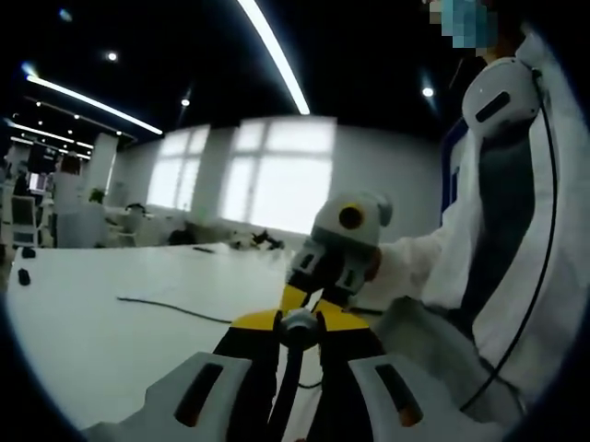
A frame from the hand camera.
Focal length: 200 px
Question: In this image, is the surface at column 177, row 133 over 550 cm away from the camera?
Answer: No

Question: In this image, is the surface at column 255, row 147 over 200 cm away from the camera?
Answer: Yes

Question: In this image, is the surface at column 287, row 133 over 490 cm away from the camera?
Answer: No

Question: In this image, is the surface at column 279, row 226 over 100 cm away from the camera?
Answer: Yes

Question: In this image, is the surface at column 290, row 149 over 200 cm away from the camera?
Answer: Yes

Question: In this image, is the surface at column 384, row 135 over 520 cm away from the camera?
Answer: No

